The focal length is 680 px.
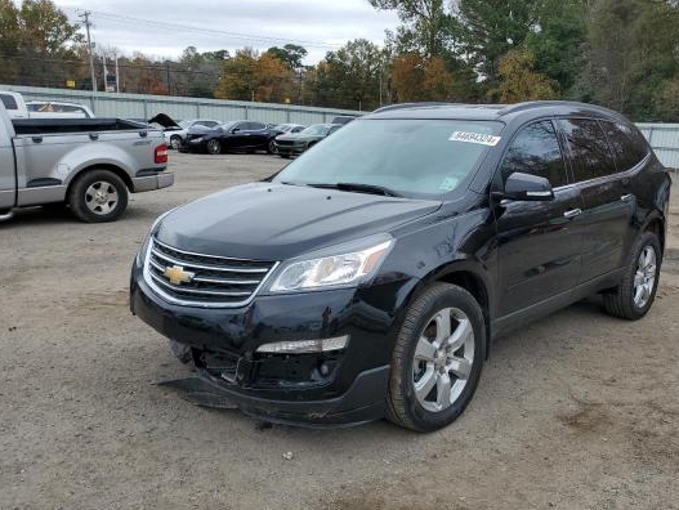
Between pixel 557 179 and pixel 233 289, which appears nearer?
pixel 233 289

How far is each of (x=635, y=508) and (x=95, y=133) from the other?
8.82 meters

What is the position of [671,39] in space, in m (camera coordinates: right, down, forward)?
(20.51, -13.31, 41.51)

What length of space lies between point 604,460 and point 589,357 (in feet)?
5.23

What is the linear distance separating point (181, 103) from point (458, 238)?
3842 cm

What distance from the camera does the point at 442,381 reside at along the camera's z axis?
3.71 metres

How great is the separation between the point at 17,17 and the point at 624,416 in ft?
240

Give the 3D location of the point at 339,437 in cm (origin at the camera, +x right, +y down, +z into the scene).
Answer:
(0, 100, 369)

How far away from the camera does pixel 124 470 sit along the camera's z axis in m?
3.31

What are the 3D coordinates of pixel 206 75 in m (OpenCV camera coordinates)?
(-14.86, -20.15, 77.29)

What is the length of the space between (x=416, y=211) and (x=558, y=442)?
1.50 metres

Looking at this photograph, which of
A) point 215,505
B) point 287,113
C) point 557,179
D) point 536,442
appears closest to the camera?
point 215,505

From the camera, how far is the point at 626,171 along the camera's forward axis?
5498mm

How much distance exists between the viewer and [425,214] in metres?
3.74

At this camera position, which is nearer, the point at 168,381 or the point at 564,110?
the point at 168,381

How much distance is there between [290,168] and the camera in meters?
5.02

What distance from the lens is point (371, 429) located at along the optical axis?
3.77 metres

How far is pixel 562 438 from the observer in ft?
12.2

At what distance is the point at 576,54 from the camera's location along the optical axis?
53005 mm

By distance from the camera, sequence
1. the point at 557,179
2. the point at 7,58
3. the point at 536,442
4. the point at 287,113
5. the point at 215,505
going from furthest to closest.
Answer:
the point at 7,58
the point at 287,113
the point at 557,179
the point at 536,442
the point at 215,505

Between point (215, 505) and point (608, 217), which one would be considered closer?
point (215, 505)

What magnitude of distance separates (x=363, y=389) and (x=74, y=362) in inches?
92.1

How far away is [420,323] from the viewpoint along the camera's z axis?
3472 mm
